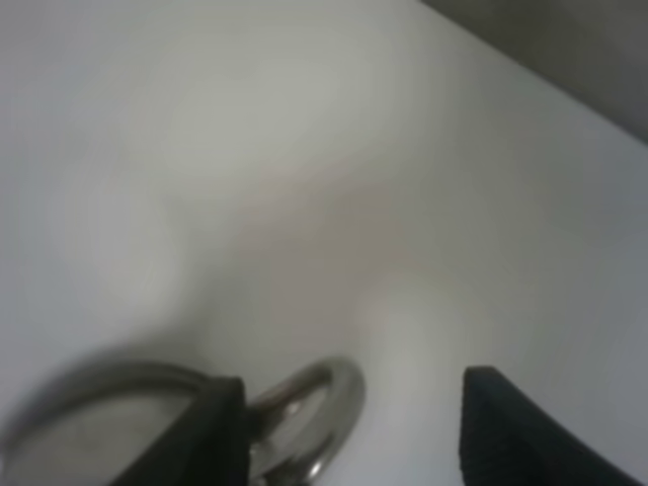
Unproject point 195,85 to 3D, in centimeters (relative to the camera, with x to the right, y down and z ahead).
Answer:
(-4.8, -5.8, 22.7)

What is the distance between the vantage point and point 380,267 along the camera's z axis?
243mm

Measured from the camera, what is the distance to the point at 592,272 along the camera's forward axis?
0.885ft

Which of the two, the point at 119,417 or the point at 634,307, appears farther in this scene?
the point at 634,307

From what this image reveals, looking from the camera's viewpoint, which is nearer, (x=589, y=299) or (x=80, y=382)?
(x=80, y=382)

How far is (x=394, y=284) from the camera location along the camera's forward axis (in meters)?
0.24

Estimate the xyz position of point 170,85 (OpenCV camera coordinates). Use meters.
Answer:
(-0.056, -0.057, 0.225)

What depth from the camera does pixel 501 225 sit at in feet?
0.85

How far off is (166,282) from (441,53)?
0.465 ft

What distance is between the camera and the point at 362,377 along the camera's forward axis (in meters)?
0.24

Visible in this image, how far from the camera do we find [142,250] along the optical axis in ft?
0.72

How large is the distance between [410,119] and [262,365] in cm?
11.2

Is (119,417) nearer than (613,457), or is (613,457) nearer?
(119,417)

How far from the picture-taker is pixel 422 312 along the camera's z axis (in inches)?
9.77

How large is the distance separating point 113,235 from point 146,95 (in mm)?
51

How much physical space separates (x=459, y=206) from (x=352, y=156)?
4.9 centimetres

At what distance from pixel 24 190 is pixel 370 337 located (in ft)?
0.44

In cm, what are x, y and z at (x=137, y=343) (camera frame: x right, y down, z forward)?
(-6.7, 3.5, 21.9)

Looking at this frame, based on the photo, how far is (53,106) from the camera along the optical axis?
215 millimetres

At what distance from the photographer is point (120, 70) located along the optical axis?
22.1cm

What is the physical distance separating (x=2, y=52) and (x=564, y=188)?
0.730 feet
